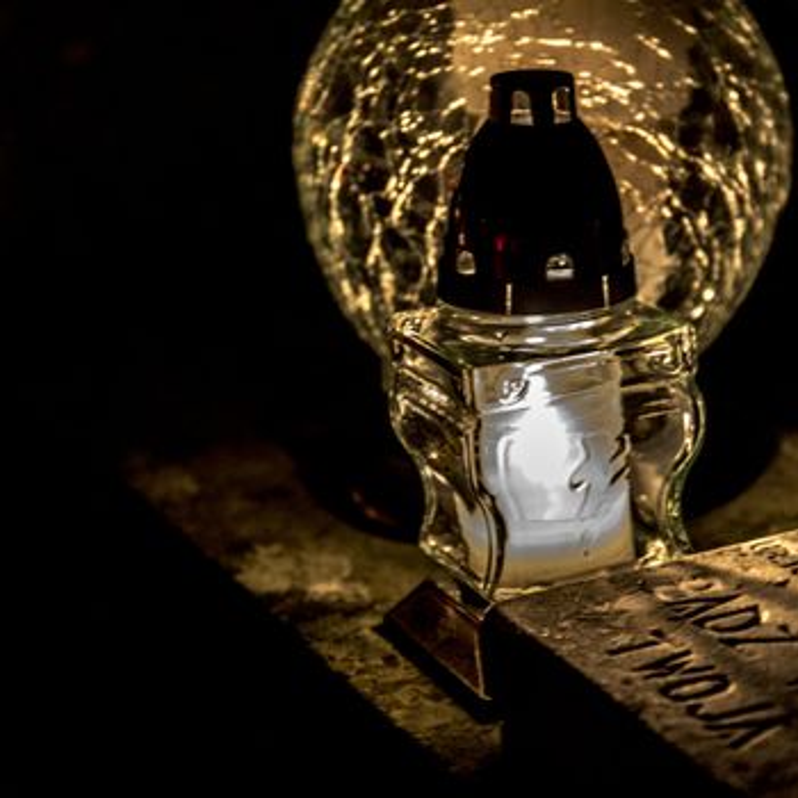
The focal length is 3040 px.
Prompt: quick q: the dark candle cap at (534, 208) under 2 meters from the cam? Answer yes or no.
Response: yes

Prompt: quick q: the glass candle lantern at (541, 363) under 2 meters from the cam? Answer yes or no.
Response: yes

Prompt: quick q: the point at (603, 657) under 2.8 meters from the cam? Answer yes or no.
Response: yes

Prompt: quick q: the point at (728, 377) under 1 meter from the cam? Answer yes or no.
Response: no

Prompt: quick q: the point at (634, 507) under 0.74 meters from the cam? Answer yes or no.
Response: no

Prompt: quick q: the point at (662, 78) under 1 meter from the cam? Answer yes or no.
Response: no

